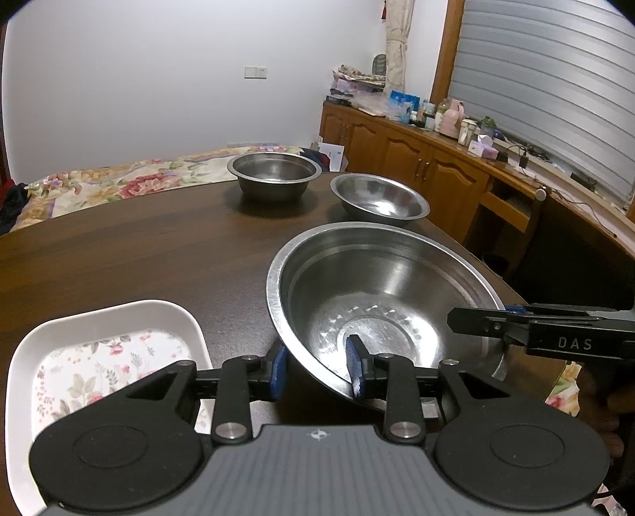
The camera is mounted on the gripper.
Point (121, 378) — depth? (Unit: millimetres) Digits only.
148
The dark wooden table located at (138, 254) — depth? (Unit: millimetres) Digits only.
267
Point (424, 212) — depth? (Unit: millimetres) Digits only.
359
The white floral dish located at (106, 357) — depth? (Unit: millimetres) Digits only.
156
Point (349, 273) — depth? (Unit: millimetres) Digits only.
235
